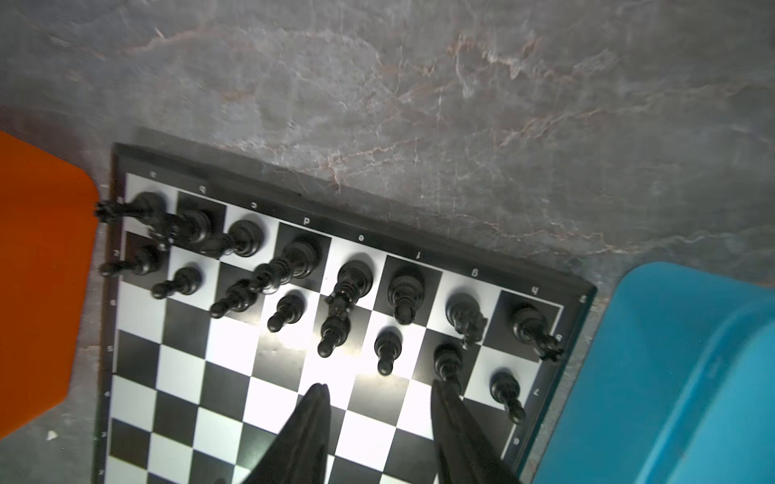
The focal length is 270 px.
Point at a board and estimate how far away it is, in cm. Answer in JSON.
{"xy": [206, 382], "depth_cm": 17.4}
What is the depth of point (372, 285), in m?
0.146
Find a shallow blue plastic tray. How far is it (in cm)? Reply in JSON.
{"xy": [668, 416], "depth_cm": 10.9}
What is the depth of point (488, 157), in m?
0.149
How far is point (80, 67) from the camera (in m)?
0.169
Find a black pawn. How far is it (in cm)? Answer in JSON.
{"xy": [187, 279], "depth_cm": 15.7}
